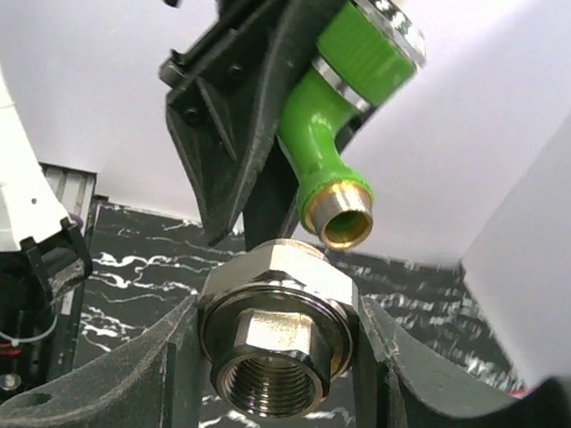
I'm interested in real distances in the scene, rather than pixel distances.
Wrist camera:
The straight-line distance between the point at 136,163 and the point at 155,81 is 14.1 centimetres.
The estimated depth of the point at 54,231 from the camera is 50.6 centimetres.
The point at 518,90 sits 84.9 centimetres from the camera.
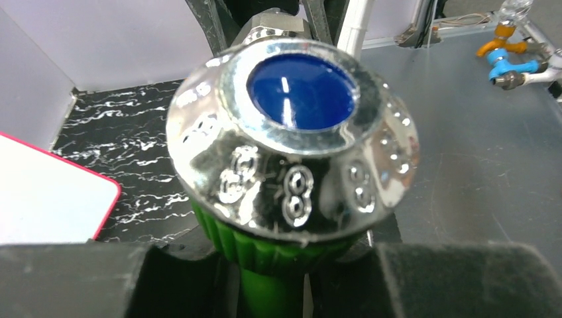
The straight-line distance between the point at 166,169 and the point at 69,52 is 48.8 centimetres.
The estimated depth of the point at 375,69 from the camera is 73.8 centimetres.
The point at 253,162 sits 3.2 centimetres from the camera.
